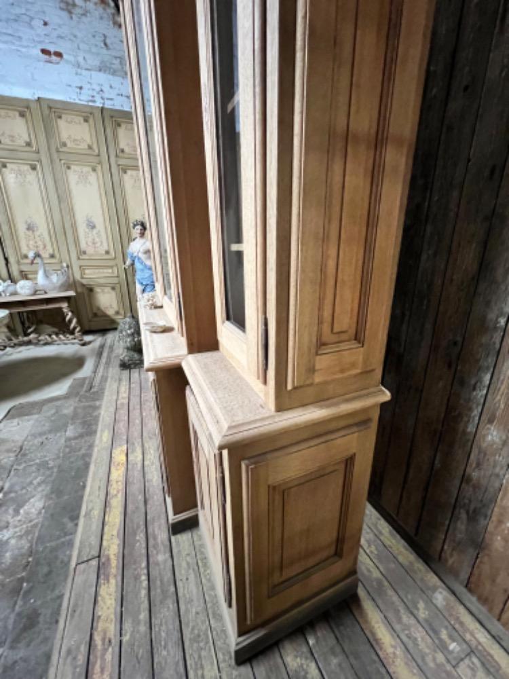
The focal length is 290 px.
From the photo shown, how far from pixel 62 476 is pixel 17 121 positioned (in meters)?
4.15

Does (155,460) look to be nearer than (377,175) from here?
No

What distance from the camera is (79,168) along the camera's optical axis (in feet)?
12.4

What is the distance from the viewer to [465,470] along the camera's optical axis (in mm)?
1009

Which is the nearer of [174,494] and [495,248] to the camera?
[495,248]

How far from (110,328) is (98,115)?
9.24 ft

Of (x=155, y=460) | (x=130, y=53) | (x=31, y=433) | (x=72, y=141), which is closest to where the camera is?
(x=130, y=53)

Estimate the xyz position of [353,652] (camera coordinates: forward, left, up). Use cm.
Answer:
(95, -32, -102)

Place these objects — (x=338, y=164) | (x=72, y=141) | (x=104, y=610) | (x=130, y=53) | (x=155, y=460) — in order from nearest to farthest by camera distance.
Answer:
(x=338, y=164) < (x=104, y=610) < (x=130, y=53) < (x=155, y=460) < (x=72, y=141)

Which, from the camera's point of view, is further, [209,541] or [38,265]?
[38,265]

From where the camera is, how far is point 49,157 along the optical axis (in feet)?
11.9

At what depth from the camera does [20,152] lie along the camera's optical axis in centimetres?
352

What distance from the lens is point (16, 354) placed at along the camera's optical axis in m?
3.66

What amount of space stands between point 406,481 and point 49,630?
1469mm

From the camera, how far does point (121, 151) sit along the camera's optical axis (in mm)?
3896

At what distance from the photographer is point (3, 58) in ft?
10.0

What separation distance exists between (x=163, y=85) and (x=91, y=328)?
4.23 m

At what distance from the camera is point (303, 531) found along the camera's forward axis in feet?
2.87

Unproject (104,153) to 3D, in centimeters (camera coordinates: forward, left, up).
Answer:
(383, 198, 245)

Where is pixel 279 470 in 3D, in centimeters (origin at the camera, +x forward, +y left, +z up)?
(74, -6, -33)

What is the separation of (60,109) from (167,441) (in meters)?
4.46

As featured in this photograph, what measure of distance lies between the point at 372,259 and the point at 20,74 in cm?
477

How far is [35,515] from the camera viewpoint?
1494 mm
